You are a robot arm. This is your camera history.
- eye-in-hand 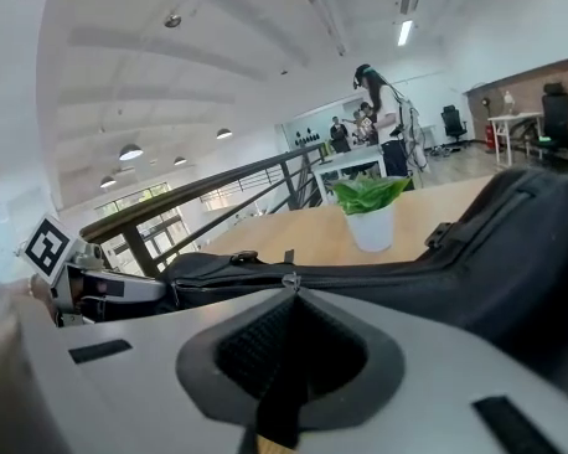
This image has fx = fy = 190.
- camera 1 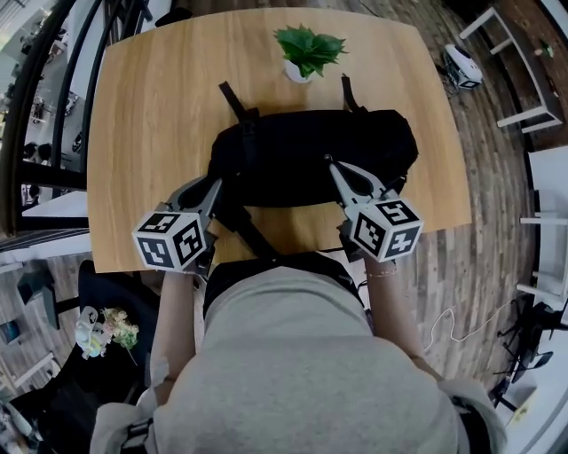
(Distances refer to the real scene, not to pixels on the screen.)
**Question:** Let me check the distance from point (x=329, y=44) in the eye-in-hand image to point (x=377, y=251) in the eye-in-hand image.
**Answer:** 5.84 metres.

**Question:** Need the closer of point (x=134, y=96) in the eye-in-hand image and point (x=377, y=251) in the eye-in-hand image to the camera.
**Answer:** Point (x=377, y=251) in the eye-in-hand image.

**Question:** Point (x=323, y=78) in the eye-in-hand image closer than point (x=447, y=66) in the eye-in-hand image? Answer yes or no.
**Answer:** No.

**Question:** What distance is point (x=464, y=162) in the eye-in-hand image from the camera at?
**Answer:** 2.55 metres.

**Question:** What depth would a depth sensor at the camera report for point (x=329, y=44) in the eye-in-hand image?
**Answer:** 3.47 metres.

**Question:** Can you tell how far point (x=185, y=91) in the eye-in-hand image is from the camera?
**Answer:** 3.89 metres.

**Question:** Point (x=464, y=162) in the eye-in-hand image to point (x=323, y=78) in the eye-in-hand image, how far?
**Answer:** 4.58 metres.

